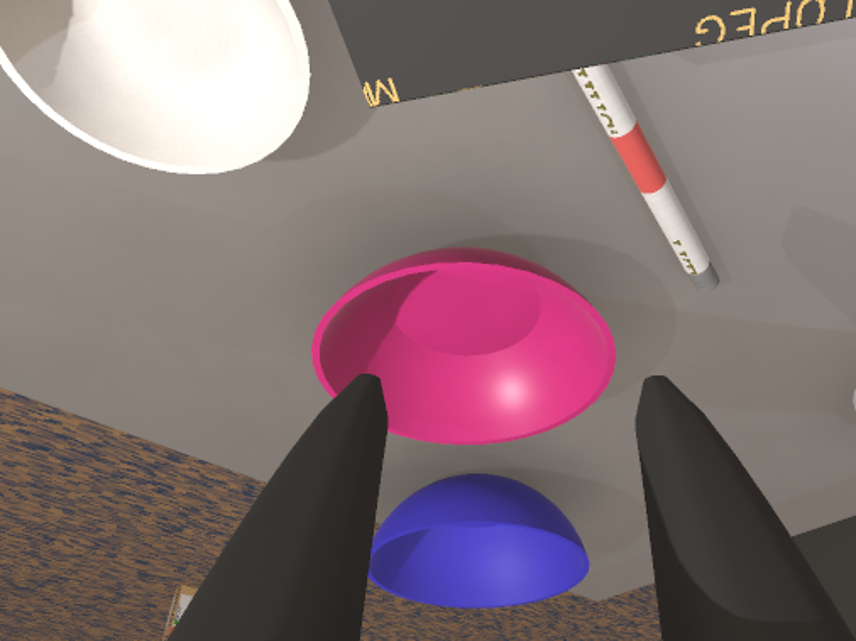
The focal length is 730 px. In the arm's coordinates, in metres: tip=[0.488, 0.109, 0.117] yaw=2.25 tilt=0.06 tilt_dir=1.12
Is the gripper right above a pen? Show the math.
Pen: at (647, 173)
Spot straight below the gripper: (501, 28)
Gap right in the picture ≈ 0.048 m
Gap up in the picture ≈ -0.046 m
Picture right, in the arm's axes = (cos(yaw), sin(yaw)) = (cos(2.25), sin(2.25)) = (-0.628, 0.778)
Picture up, in the arm's axes = (-sin(yaw), cos(yaw)) = (-0.778, -0.628)
Move = gap right * picture right + gap up * picture up = 0.048 * (-0.628, 0.778) + (-0.046) * (-0.778, -0.628) = (0.006, 0.066) m
New position = tip + move = (0.488, 0.109) + (0.006, 0.066) = (0.494, 0.175) m
Distance to move = sqrt(0.006^2 + 0.066^2) = 0.066 m
Lined up (within 0.02 m)? 0.066 >= 0.02, so no
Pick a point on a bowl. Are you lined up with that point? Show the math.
Bowl: at (144, 36)
Spot straight below the gripper: (501, 28)
Gap right in the picture ≈ -0.103 m
Gap up in the picture ≈ 0.002 m
Picture right, in the arm's axes = (cos(yaw), sin(yaw)) = (cos(2.25), sin(2.25)) = (-0.628, 0.778)
Picture up, in the arm's axes = (-sin(yaw), cos(yaw)) = (-0.778, -0.628)
Move = gap right * picture right + gap up * picture up = -0.103 * (-0.628, 0.778) + 0.002 * (-0.778, -0.628) = (0.063, -0.081) m
New position = tip + move = (0.488, 0.109) + (0.063, -0.081) = (0.551, 0.028) m
Distance to move = sqrt(0.063^2 + (-0.081)^2) = 0.103 m
Lined up (within 0.02 m)? 0.103 >= 0.02, so no
